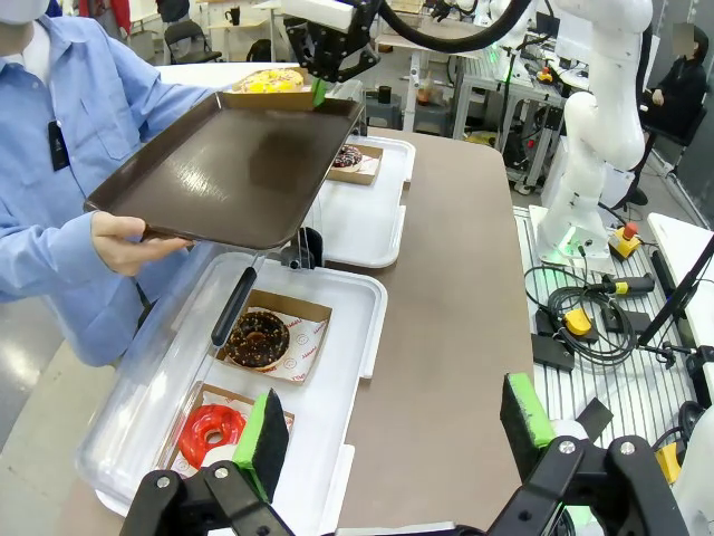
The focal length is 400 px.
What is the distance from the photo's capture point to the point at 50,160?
41.6cm

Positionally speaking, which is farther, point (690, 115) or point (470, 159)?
point (690, 115)

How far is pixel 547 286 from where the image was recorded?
892mm

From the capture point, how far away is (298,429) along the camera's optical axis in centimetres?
48.6

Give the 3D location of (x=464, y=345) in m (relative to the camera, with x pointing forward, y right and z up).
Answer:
(0.596, 0.166, -0.110)

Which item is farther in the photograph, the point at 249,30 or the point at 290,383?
the point at 249,30

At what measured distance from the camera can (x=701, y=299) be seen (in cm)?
78.3

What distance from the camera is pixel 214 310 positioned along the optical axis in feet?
1.99

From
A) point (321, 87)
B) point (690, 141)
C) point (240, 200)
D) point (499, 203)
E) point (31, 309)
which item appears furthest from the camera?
point (690, 141)

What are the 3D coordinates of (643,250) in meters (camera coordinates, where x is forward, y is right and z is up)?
(0.996, 0.860, 0.068)

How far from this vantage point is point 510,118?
92.12 inches

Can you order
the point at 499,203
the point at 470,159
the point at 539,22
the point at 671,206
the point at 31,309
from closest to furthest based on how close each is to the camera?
1. the point at 499,203
2. the point at 470,159
3. the point at 31,309
4. the point at 671,206
5. the point at 539,22

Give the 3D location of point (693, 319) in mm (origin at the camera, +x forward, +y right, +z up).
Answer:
(741, 830, -114)

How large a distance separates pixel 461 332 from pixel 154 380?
1.514 ft

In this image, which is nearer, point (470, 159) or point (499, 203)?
point (499, 203)

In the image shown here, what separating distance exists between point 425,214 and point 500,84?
1669 mm

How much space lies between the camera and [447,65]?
4.03 metres

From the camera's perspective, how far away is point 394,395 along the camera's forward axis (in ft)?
1.75

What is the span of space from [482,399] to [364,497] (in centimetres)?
21.5

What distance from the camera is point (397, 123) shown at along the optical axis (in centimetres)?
262.8

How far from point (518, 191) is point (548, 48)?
1.21 meters

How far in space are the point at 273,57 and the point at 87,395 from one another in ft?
11.48

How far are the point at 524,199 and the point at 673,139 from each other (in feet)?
3.80
